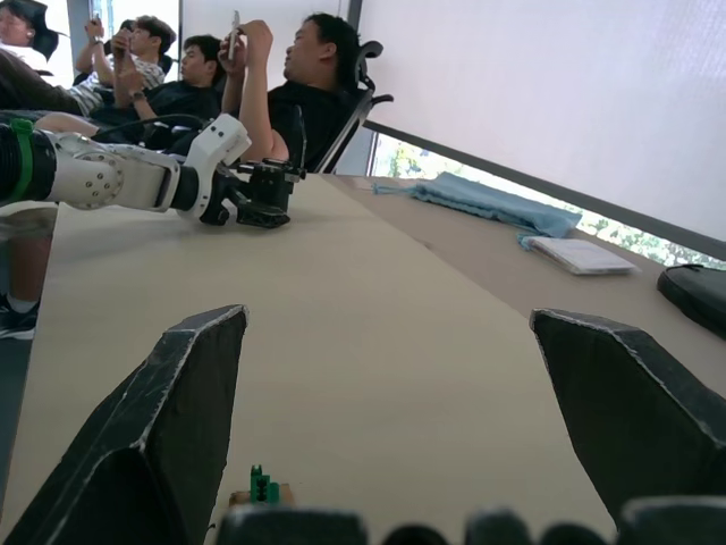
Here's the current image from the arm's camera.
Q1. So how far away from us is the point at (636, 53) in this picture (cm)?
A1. 86.0 cm

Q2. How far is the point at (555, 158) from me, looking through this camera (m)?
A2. 0.998 m

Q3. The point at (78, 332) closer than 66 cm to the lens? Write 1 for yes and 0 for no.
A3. 1

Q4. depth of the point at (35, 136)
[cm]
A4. 35.4 cm

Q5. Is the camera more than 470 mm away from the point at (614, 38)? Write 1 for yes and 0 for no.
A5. 1

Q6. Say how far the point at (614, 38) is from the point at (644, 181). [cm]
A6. 30.8 cm

